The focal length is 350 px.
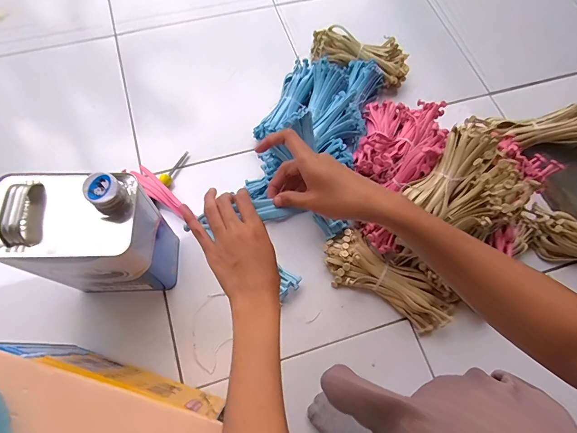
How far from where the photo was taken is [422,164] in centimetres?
55.7

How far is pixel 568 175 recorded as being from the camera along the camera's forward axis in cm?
69.4

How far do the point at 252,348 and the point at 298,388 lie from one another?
319 mm

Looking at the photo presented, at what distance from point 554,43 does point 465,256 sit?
1.075 m

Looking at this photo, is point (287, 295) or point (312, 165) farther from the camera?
point (287, 295)

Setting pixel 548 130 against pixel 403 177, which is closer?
pixel 403 177

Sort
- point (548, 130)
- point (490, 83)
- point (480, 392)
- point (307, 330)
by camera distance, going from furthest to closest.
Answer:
point (490, 83) > point (548, 130) > point (307, 330) > point (480, 392)

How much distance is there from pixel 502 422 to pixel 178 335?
1.603 ft

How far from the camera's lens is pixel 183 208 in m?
0.369

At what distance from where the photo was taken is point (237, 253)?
0.352 m

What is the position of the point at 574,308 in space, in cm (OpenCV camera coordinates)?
(22.7, 7.3, 28.7)

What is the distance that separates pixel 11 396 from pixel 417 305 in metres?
0.544

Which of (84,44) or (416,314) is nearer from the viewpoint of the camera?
(416,314)

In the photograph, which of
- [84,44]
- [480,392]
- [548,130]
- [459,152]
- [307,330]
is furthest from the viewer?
[84,44]

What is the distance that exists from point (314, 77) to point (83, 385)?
2.123 feet

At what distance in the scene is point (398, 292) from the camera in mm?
595

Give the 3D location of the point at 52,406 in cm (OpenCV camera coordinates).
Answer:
(-22.1, 17.8, 31.4)

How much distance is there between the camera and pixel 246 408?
0.253 metres

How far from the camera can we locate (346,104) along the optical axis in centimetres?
64.8

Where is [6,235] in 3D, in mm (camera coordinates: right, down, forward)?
(-310, 21, 366)

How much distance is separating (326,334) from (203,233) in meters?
0.328

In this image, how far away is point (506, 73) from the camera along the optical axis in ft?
3.980

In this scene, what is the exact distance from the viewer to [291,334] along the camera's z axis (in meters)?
0.582
